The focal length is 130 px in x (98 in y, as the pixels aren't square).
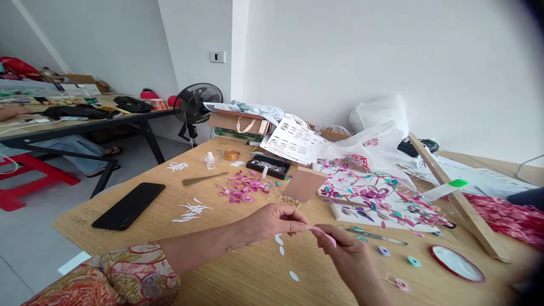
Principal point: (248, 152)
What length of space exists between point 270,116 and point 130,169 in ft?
5.484

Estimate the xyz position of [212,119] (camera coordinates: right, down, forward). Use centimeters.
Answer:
(-18.8, -22.9, 69.7)

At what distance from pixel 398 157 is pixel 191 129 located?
1.316 m

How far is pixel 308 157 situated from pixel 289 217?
422 millimetres

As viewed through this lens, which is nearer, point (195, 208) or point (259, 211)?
point (259, 211)

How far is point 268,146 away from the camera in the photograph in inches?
22.74

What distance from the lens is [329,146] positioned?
2.176 ft

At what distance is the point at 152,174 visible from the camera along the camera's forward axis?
473 millimetres

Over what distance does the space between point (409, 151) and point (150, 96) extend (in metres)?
2.264

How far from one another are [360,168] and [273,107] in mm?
538

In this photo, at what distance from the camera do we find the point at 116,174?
147.6 cm

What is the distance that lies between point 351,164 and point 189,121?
3.845 feet

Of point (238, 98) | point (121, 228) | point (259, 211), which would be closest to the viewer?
point (259, 211)

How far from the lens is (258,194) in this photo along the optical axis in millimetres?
424

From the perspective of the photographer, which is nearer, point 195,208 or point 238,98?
point 195,208

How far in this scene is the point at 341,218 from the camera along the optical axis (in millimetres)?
366

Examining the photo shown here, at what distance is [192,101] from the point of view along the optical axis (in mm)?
913

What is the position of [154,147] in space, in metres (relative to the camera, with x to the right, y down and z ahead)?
(-0.905, -0.060, 1.288)

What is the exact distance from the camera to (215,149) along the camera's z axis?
658mm

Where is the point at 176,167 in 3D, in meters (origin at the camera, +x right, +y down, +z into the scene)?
(-0.279, 0.076, 0.517)

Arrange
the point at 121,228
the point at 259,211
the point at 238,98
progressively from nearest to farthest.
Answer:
the point at 259,211 < the point at 121,228 < the point at 238,98

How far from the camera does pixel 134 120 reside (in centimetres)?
109.2
